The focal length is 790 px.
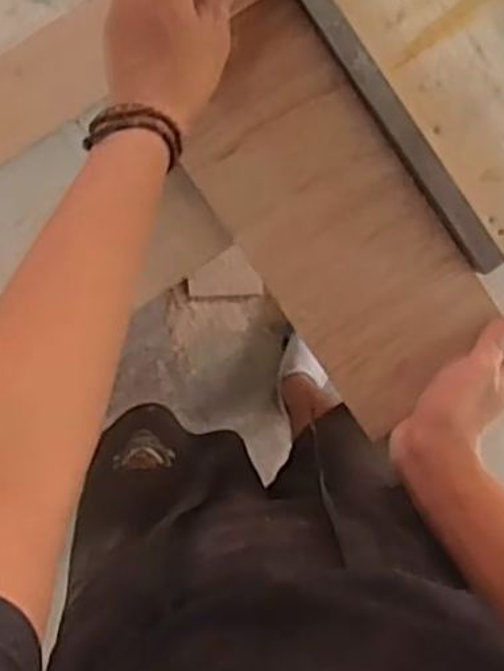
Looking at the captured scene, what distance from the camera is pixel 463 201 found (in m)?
0.540

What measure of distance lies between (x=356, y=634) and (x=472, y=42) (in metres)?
0.405

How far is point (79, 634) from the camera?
565 mm

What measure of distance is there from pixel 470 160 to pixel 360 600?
0.321 meters

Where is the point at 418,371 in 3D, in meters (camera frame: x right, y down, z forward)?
(0.125, 0.026, 0.586)

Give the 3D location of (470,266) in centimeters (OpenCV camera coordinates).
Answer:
(16.0, -5.1, 56.9)

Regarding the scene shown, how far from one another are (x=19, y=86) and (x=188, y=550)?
1.169 feet

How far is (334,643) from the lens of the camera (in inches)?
15.50

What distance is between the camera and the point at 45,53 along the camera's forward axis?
556 millimetres

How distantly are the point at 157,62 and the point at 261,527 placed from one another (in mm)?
327

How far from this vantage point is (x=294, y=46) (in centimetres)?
55.5

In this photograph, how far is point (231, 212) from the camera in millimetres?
571

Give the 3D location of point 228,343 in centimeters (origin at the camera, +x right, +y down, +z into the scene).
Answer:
(-4.4, 1.2, 152.7)

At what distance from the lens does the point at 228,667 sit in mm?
399

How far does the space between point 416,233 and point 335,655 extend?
0.303 metres

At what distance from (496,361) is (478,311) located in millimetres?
45

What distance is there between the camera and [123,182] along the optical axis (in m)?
0.422

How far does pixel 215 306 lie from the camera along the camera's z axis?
4.958 feet
